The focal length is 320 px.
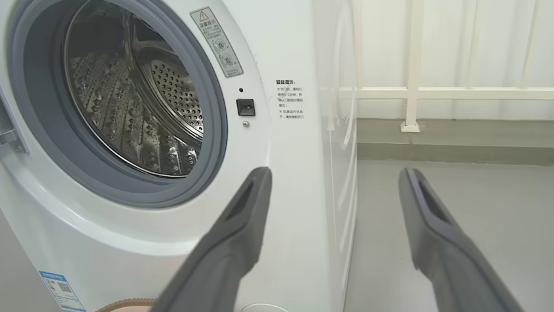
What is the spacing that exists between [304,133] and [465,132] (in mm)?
912

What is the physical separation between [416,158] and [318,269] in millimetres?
718

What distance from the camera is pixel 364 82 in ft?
3.48

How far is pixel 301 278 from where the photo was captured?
0.47m

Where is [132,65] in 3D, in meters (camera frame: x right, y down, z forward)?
(-0.343, -0.217, 0.796)

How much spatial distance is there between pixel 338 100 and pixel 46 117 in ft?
1.44

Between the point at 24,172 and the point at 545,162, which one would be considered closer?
the point at 24,172

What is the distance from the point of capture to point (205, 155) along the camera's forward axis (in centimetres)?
43.7

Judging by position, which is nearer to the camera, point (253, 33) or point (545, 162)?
point (253, 33)

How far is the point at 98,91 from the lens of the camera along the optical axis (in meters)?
0.71

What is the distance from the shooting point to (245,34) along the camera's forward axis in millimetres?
329

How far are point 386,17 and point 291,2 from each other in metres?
0.79

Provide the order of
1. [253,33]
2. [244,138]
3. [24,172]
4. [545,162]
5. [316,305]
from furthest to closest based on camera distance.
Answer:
[545,162]
[24,172]
[316,305]
[244,138]
[253,33]

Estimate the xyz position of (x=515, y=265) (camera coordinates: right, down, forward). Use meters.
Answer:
(0.509, 0.240, 0.631)

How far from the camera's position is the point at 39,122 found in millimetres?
505

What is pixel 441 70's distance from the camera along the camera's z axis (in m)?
0.99

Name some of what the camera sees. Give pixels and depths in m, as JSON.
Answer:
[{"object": "white railing", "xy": [482, 95], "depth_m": 0.941}]

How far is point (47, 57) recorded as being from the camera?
1.636 feet
